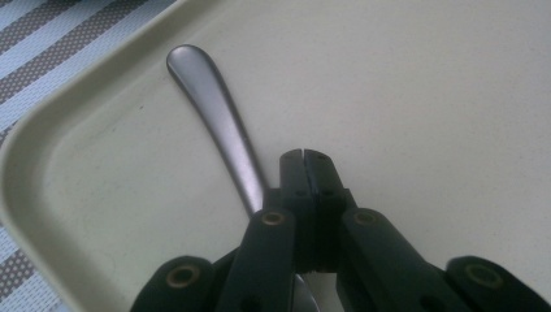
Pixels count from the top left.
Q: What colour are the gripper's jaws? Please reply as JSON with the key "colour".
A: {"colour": "black"}
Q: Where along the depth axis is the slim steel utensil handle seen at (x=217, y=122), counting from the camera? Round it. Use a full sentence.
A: In this image, the depth of the slim steel utensil handle seen at (x=217, y=122) is roughly 5 inches.
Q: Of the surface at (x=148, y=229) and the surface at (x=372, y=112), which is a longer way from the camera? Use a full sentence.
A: Of the surface at (x=148, y=229) and the surface at (x=372, y=112), the one sitting further away is the surface at (x=372, y=112).
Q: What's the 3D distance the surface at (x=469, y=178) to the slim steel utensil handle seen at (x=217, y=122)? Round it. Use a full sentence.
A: A straight line from the surface at (x=469, y=178) to the slim steel utensil handle seen at (x=217, y=122) would be 4 inches long.
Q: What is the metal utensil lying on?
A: The utensil is lying on a cream-coloured tray.
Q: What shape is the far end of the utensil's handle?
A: The end of the handle is smoothly rounded.
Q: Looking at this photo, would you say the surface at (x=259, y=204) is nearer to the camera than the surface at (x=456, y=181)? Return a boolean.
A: true
